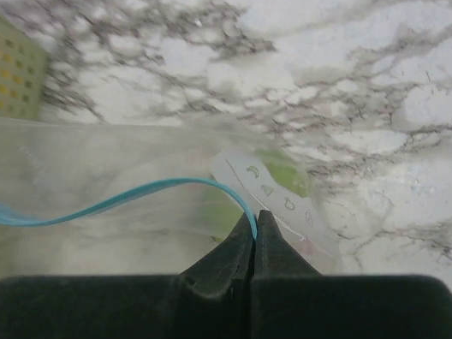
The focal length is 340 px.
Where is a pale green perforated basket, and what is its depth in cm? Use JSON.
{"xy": [22, 59], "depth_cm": 32.7}
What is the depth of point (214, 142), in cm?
35.0
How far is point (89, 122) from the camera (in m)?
0.359
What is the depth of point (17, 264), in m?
0.353
